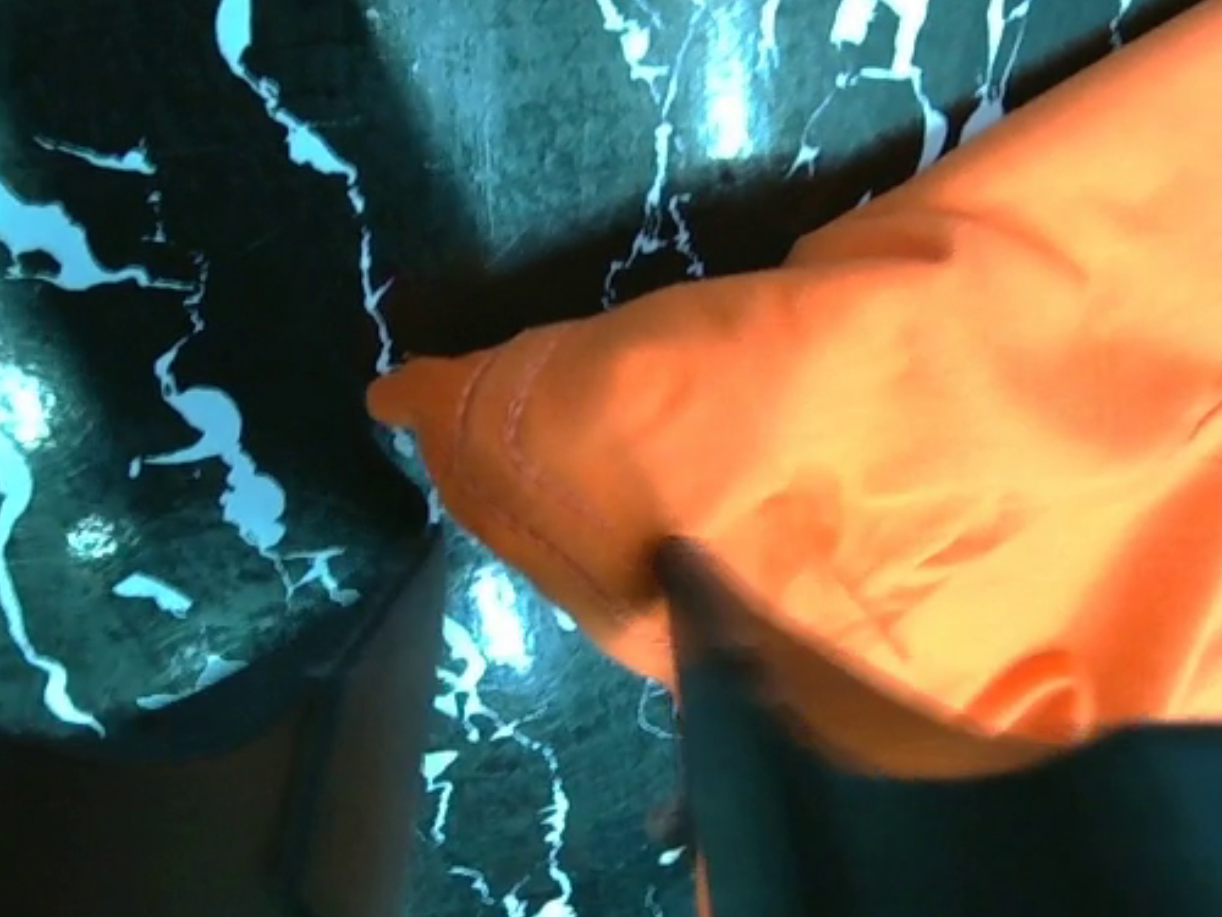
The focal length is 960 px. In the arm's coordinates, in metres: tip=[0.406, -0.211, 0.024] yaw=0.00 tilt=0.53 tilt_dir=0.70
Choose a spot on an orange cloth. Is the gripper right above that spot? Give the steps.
Orange cloth: pixel (1010, 446)
Spot straight below the gripper: (553, 553)
Offset right in the picture ≈ 0.089 m
Offset up in the picture ≈ 0.002 m
Picture right, in the arm's axes = (cos(yaw), sin(yaw)) = (cos(0.00), sin(0.00)) = (1.000, 0.000)
Picture up, in the arm's axes = (-sin(yaw), cos(yaw)) = (0.000, 1.000)
Move = offset right * picture right + offset up * picture up = 0.089 * (1.000, 0.000) + 0.002 * (0.000, 1.000) = (0.089, 0.002) m
Target = tip + move = (0.406, -0.211) + (0.089, 0.002) = (0.495, -0.209) m
Distance to move = sqrt(0.089^2 + 0.002^2) = 0.089 m
Lined up (within 0.02 m)? 0.089 >= 0.02, so no
